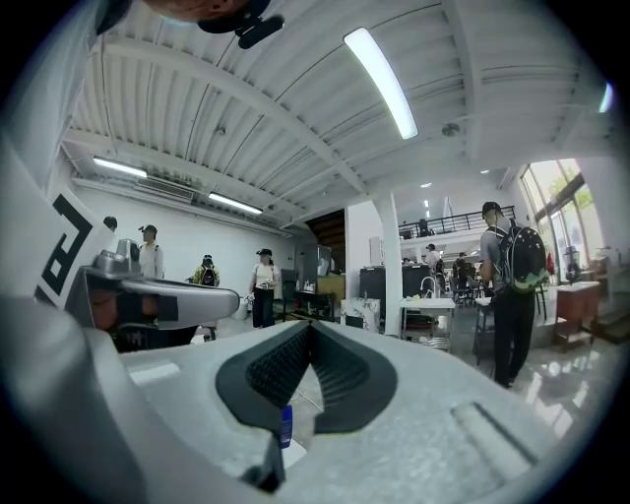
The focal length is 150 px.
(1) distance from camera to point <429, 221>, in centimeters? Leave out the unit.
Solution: 577
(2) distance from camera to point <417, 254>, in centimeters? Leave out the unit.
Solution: 585
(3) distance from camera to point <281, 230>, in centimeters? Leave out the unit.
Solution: 447
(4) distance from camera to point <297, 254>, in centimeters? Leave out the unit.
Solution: 489
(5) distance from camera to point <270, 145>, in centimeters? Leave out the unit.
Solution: 178
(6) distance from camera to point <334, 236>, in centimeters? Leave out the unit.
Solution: 407
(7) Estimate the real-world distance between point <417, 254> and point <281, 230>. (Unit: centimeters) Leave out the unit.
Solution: 580
